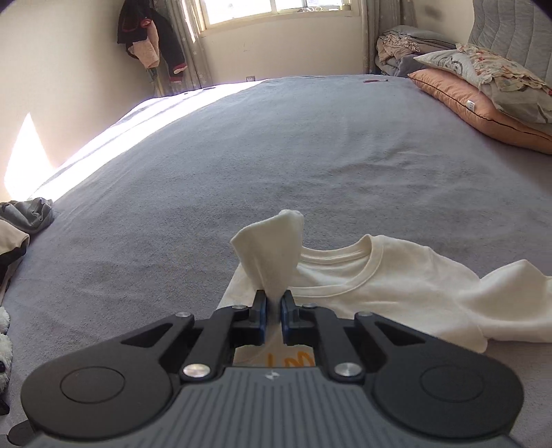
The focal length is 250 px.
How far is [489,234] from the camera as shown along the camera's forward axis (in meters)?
0.26

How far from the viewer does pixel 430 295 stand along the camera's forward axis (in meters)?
0.21

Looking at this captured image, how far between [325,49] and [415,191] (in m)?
2.12

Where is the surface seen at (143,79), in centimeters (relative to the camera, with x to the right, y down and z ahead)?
(-128.2, -153.1, 197.3)

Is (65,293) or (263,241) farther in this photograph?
(65,293)

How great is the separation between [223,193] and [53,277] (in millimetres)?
356

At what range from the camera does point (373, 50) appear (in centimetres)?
160.8

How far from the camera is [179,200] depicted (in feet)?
1.39

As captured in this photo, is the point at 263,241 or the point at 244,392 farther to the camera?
the point at 263,241

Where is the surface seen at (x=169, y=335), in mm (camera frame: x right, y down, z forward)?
(-32, 31, 70)

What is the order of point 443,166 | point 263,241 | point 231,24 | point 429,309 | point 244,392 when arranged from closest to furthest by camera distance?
1. point 244,392
2. point 263,241
3. point 429,309
4. point 443,166
5. point 231,24

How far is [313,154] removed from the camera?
0.48 metres

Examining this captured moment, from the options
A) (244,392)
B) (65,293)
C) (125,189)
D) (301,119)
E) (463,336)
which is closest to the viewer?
(244,392)

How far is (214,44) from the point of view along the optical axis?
6.240ft

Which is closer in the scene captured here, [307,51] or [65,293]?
[65,293]

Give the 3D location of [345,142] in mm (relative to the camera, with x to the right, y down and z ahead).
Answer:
(154, -191, 501)

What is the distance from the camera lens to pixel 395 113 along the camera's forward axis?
614mm

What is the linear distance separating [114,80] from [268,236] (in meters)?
2.46

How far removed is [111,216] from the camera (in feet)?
1.44

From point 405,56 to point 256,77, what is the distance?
137.9 centimetres

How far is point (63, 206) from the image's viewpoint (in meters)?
0.55

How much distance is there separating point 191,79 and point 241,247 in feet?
8.19

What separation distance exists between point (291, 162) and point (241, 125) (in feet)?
0.95
